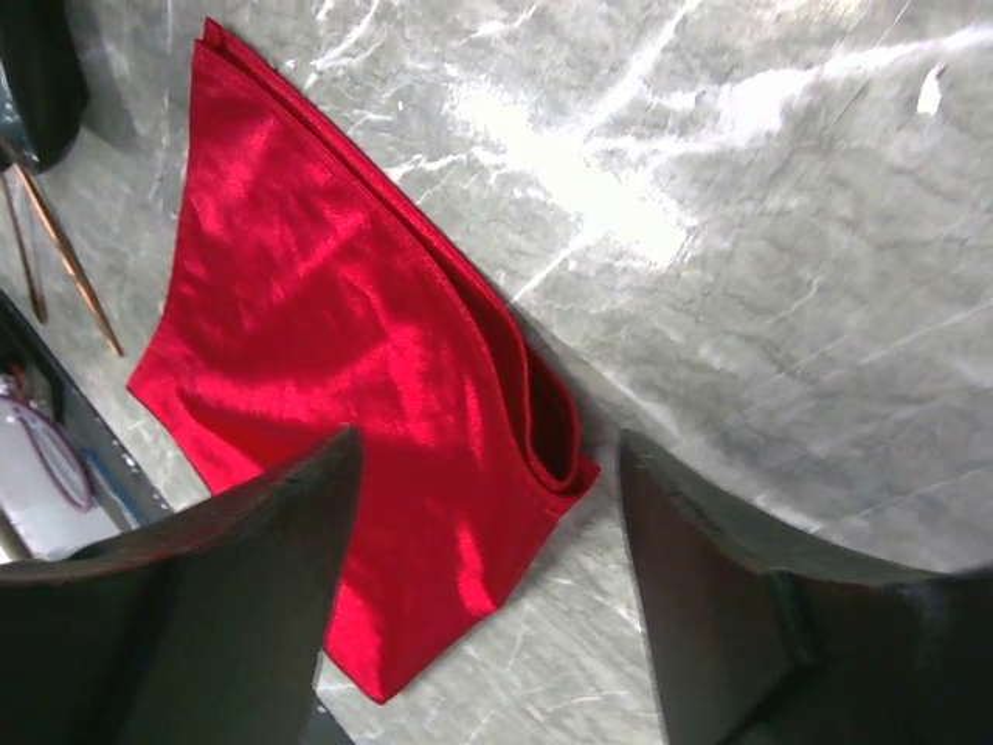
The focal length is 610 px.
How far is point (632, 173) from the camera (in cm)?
15.5
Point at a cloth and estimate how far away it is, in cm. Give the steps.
Position in the image: (326, 311)
Opposite edges: (186, 173), (506, 598)
Size in pixels = √((506 - 186)² + (598 - 173)²) = 532 px
Actual size ≈ 23.1 cm
Distance from the camera = focal length · actual size / size in pixels = 610 · 23.1 / 532 = 26.5 cm
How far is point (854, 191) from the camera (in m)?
0.127
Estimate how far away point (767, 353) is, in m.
0.150
